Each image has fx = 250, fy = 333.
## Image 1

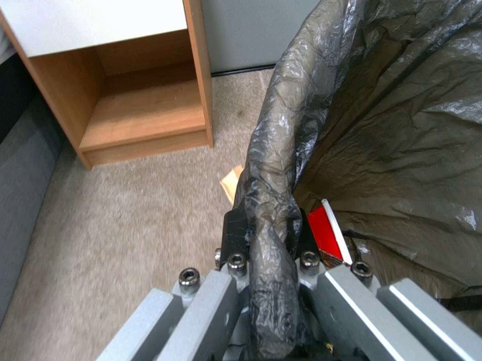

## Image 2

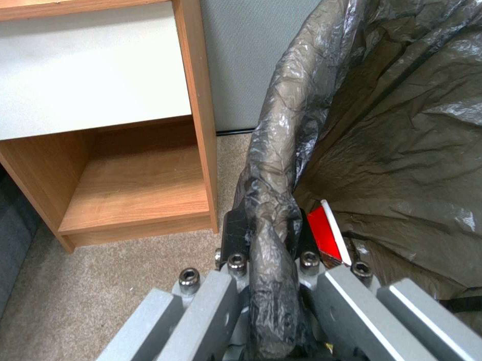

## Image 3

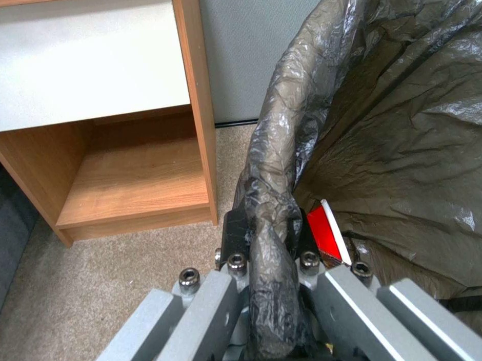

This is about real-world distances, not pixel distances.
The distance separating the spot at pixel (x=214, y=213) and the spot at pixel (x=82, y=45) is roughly 36.0 cm.
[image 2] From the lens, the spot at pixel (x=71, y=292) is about 56.9 cm away.
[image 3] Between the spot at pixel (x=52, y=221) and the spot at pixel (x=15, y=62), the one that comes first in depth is the spot at pixel (x=15, y=62).
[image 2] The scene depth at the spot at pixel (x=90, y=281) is 58.3 cm.
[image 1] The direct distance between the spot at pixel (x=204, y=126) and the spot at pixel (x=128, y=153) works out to 24.1 cm.
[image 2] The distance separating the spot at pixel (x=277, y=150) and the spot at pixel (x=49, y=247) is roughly 74.4 cm.
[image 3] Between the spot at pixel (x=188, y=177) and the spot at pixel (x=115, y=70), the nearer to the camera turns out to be the spot at pixel (x=115, y=70).
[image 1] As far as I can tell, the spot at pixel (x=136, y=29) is 54.4 cm from the camera.
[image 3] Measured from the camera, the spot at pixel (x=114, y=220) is 61.1 cm away.
